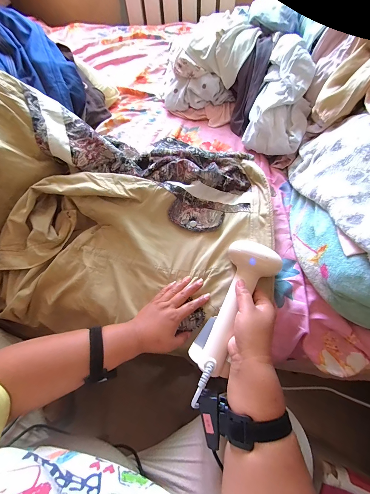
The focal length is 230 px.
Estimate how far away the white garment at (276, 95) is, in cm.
60.2
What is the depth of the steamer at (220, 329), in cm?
38.7
